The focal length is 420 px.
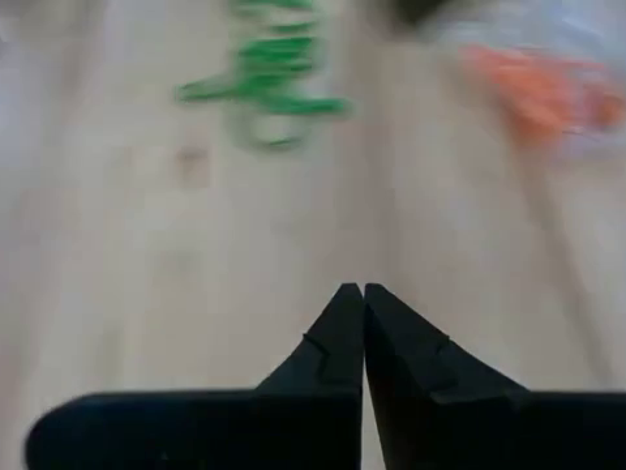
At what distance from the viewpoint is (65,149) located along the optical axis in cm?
29.6

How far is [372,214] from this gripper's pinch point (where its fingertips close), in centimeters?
16.9

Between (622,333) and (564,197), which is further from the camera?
(564,197)

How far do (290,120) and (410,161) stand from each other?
0.297ft

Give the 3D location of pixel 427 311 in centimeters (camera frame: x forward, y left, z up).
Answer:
(24.5, -6.7, -4.4)

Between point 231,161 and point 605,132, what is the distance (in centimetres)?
27.2

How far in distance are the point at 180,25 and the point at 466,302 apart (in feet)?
1.014

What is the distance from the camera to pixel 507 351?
234 millimetres

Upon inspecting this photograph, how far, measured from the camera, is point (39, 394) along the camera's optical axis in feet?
0.744

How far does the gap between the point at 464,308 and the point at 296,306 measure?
99mm

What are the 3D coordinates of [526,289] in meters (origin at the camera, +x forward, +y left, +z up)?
(0.250, -0.129, -0.033)

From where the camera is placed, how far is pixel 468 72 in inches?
12.91

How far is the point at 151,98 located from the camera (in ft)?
1.037

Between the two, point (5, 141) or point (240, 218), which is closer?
point (240, 218)

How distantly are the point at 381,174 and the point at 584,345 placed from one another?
0.160 metres

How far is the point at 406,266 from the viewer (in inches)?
10.12

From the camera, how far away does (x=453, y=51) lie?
336 millimetres

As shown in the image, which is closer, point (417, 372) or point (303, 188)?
point (417, 372)

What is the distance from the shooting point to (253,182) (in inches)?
11.18

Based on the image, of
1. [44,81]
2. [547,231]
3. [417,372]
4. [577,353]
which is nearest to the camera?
[417,372]

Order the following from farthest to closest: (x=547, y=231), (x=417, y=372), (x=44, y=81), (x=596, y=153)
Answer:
(x=44, y=81) > (x=596, y=153) > (x=547, y=231) > (x=417, y=372)

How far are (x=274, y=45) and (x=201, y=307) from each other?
0.216m

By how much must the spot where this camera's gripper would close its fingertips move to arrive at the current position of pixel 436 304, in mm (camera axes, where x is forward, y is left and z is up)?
(138, -57, -23)

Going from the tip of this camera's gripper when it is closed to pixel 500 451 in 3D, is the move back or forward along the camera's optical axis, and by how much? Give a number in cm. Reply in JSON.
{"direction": "back", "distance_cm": 6.5}

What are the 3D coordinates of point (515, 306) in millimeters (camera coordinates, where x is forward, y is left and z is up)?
(246, -120, -42)

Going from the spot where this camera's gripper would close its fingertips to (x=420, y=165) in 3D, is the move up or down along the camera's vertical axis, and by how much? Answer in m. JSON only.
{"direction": "up", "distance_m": 0.066}

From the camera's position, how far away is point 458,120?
12.05 inches
